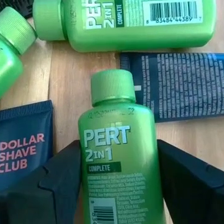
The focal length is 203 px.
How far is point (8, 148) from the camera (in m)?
0.108
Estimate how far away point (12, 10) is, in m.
0.107
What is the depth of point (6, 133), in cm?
11.0
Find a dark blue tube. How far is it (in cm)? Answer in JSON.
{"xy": [210, 84], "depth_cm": 10.3}
